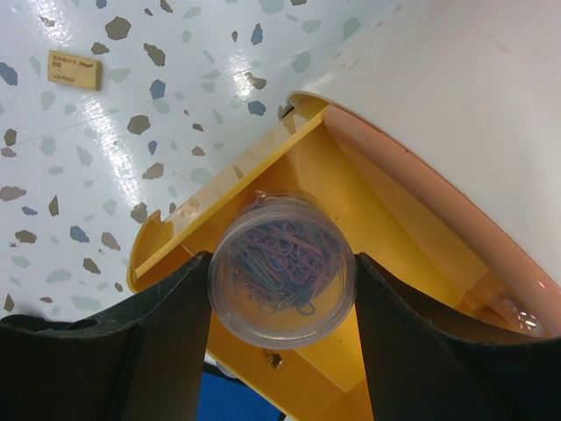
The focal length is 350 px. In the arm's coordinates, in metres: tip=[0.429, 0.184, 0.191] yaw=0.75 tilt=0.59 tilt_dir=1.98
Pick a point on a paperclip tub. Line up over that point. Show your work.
Paperclip tub: at (282, 264)
Going straight down, the gripper lands at: (284, 257)
Error right in the image ≈ -0.004 m
Error up in the image ≈ 0.004 m
Image right, in the arm's axes = (cos(yaw), sin(yaw)) = (cos(0.75), sin(0.75)) = (0.732, 0.682)
Image up, in the arm's axes = (-sin(yaw), cos(yaw)) = (-0.682, 0.732)
Move = error right × image right + error up × image up = -0.004 × (0.732, 0.682) + 0.004 × (-0.682, 0.732) = (-0.006, 0.000) m
Target = tip + move = (0.429, 0.184) + (-0.006, 0.000) = (0.423, 0.184) m
Length of the move = √((-0.006)² + 0.000²) = 0.006 m
Lined up already (within 0.02 m)? 0.006 < 0.02, so yes
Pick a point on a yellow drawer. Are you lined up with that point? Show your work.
Yellow drawer: at (412, 264)
Going straight down, the gripper lands at: (284, 257)
Error right in the image ≈ 0.113 m
Error up in the image ≈ -0.052 m
Image right, in the arm's axes = (cos(yaw), sin(yaw)) = (cos(0.75), sin(0.75)) = (0.732, 0.682)
Image up, in the arm's axes = (-sin(yaw), cos(yaw)) = (-0.682, 0.732)
Move = error right × image right + error up × image up = 0.113 × (0.732, 0.682) + (-0.052) × (-0.682, 0.732) = (0.118, 0.039) m
Target = tip + move = (0.429, 0.184) + (0.118, 0.039) = (0.547, 0.223) m
Length of the move = √(0.118² + 0.039²) = 0.124 m
Lined up (within 0.02 m)? 0.124 ≥ 0.02, so no
